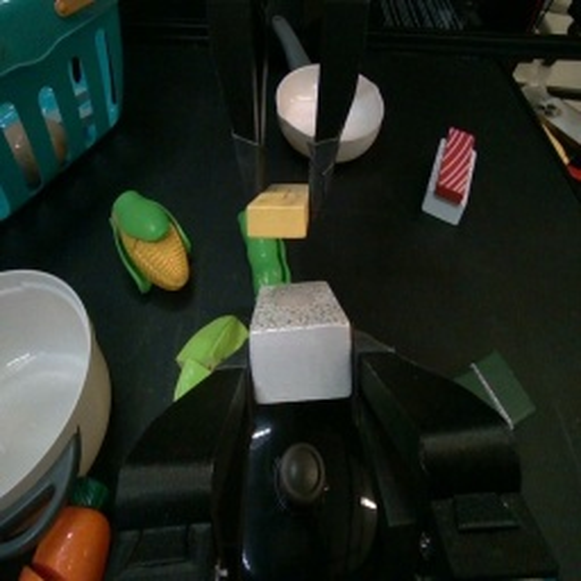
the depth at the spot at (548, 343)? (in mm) 309
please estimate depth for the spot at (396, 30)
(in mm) 562
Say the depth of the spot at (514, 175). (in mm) 416
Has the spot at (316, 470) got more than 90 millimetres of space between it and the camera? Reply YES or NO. YES
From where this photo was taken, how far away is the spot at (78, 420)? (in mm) 199
